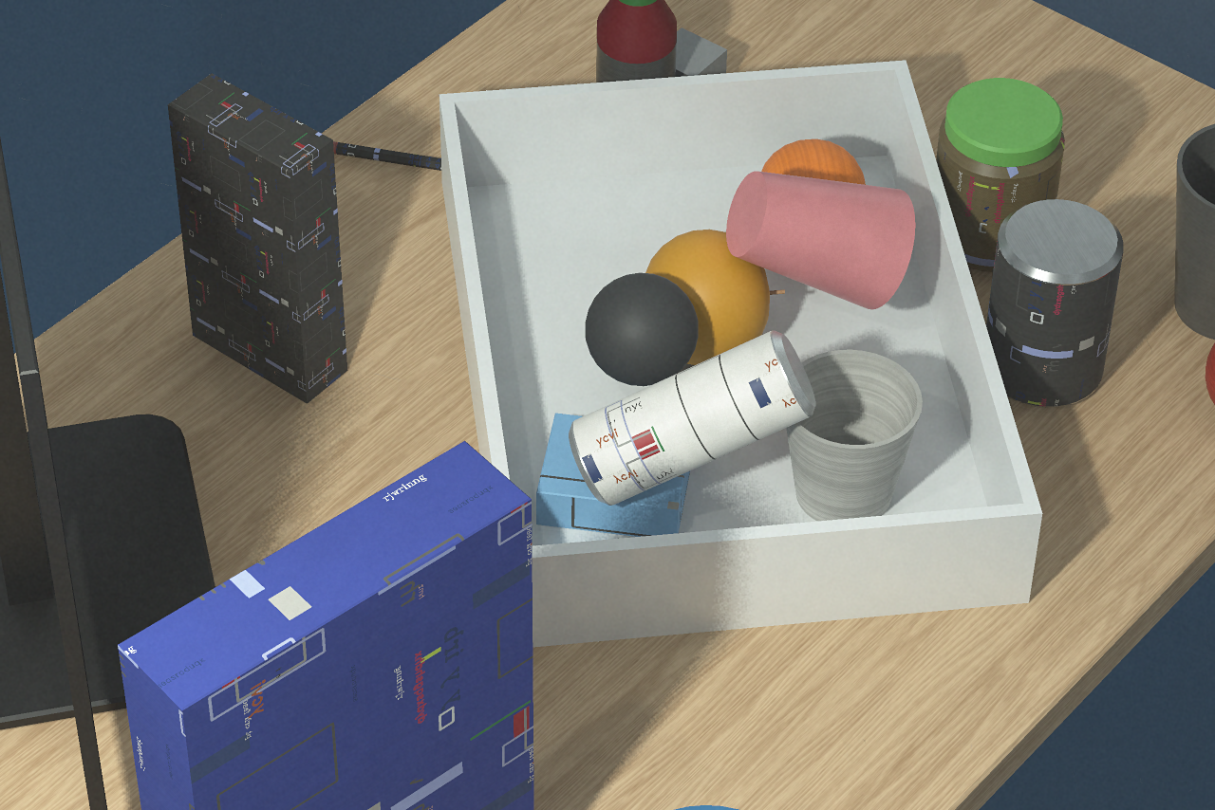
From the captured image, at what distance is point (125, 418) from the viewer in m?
1.965

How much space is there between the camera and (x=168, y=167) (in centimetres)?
351.1

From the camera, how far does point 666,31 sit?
2100 mm

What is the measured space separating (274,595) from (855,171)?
0.676 meters

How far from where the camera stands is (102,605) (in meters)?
1.860

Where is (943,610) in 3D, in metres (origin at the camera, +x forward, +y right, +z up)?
(1.878, 0.192, -0.117)

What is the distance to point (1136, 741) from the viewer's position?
2.970 m

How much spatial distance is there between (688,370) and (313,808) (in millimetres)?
409

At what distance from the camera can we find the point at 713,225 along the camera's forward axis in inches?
82.80

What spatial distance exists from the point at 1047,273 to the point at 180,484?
0.521 metres

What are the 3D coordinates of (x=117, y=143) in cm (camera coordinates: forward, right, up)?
(353.7, -52.7, 28.1)

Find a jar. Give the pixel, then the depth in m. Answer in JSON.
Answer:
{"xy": [998, 158], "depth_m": 2.010}

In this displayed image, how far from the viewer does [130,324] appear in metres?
2.037

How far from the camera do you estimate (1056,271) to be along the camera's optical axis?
1918 mm

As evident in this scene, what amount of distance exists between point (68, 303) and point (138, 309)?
4.393 feet

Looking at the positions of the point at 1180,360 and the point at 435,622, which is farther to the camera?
the point at 1180,360

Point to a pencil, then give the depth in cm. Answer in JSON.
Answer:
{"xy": [387, 156], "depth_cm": 214.2}

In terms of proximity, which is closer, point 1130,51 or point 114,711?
point 114,711

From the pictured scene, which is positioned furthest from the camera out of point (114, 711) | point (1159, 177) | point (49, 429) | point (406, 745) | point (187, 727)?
point (1159, 177)
